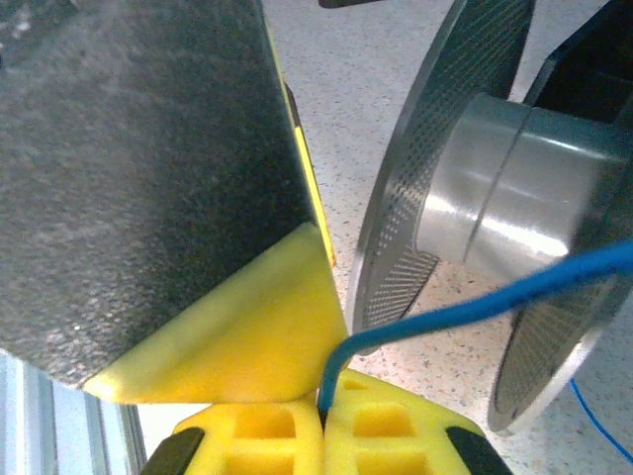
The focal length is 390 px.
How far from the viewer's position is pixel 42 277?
0.142ft

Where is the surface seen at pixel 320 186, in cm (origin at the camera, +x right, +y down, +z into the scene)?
(0.3, -4.8, 34.0)

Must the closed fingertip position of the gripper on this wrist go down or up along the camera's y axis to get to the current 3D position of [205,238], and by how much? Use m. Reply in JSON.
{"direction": "up", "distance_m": 0.035}

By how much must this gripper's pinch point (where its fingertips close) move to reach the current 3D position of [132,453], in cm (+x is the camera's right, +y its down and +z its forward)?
(-11.4, 9.4, 14.0)

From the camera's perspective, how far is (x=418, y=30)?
1.549 ft

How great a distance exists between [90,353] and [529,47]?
512 mm

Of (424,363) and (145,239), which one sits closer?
(145,239)

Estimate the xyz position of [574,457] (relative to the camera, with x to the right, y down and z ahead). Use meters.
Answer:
(0.136, 0.115, 0.204)

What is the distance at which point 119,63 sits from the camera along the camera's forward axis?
0.039 m

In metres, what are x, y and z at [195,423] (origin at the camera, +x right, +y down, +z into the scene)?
(-0.021, 0.031, 0.066)

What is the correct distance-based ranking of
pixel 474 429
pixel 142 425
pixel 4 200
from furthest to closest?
pixel 142 425, pixel 474 429, pixel 4 200

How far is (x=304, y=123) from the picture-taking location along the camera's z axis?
1.297 ft

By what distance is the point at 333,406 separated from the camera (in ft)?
0.229

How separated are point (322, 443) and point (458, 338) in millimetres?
210

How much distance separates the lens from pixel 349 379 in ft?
0.267

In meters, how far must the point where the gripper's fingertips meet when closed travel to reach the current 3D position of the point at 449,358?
0.173

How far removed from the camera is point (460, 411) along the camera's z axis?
0.223 meters

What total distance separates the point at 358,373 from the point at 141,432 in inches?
8.43

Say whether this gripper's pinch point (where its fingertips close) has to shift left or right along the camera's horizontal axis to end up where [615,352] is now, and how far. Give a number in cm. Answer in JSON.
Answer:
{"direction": "right", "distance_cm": 17.8}

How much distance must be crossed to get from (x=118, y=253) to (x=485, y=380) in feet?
0.782

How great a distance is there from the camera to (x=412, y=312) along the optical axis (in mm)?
262

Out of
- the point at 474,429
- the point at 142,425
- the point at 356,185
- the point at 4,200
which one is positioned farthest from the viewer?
the point at 356,185

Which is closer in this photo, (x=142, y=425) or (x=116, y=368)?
(x=116, y=368)

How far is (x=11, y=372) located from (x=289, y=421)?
299 millimetres

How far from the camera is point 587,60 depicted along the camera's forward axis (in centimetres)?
32.2

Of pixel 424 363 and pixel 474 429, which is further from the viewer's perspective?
pixel 424 363

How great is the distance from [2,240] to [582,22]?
0.578 meters
